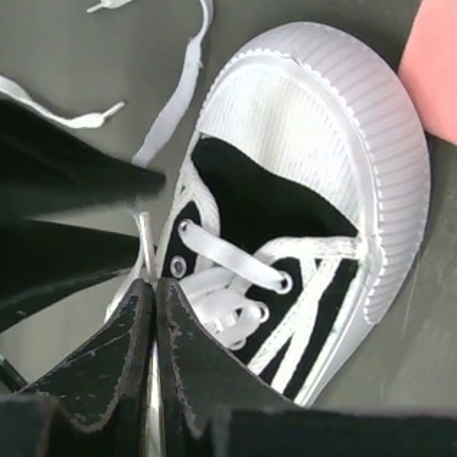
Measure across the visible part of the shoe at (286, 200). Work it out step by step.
Real size ≈ 9.6 cm
Edges: (187, 151), (412, 263)
Apparent size = √((412 - 187)² + (263 - 151)²) = 251 px
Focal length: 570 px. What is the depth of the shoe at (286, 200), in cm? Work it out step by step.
Distance = focal length × real size / apparent size = 570 × 9.6 / 251 = 21.8 cm
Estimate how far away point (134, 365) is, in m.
0.089
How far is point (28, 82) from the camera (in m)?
0.369
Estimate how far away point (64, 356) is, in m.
0.446
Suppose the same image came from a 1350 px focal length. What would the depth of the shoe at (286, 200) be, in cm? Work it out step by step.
Distance = focal length × real size / apparent size = 1350 × 9.6 / 251 = 51.6 cm
